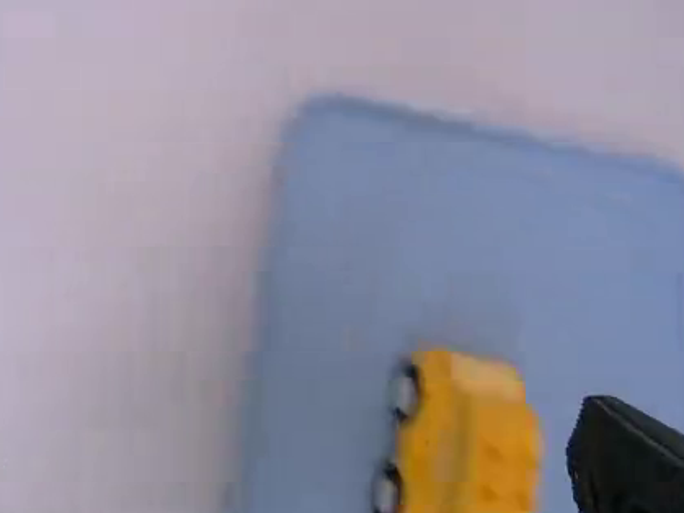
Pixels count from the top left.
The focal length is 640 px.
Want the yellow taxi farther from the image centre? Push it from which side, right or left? left
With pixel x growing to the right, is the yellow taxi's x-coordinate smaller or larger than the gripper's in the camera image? larger
